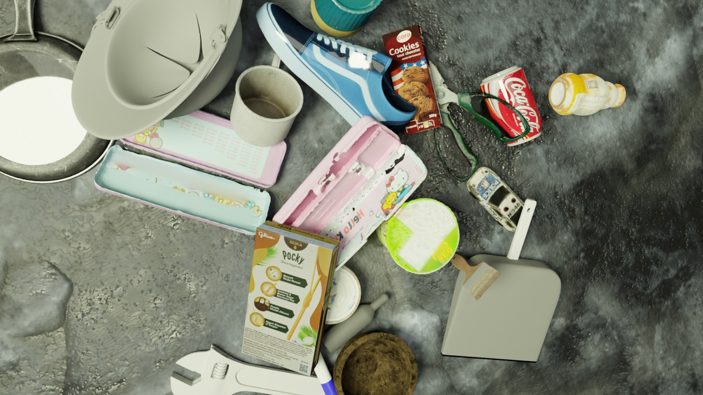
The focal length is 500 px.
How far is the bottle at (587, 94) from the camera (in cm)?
76.4
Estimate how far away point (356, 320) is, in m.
0.712
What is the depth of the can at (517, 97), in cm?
73.7
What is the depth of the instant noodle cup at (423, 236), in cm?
69.4
